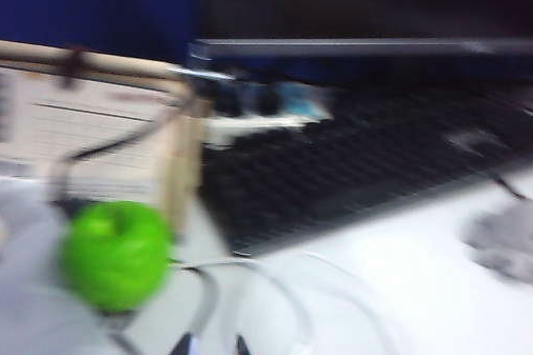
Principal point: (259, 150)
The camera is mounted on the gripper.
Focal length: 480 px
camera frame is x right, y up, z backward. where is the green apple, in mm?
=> [-100, -69, -334]
